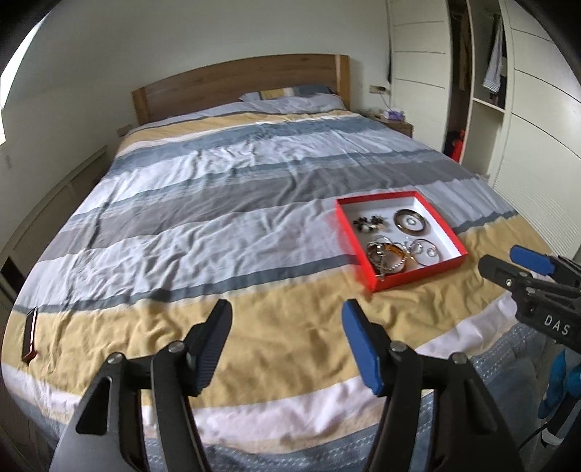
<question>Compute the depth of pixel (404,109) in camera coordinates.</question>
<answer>158.5 centimetres</answer>
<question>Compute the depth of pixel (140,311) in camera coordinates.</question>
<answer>29.4 centimetres</answer>
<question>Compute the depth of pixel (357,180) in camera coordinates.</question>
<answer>56.5 centimetres</answer>
